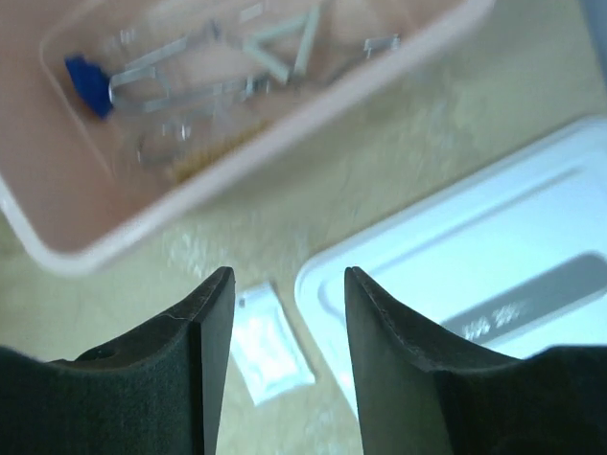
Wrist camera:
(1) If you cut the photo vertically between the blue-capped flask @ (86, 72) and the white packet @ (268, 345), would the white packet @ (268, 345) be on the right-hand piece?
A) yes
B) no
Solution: A) yes
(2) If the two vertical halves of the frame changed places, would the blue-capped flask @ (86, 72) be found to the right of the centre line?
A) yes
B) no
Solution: A) yes
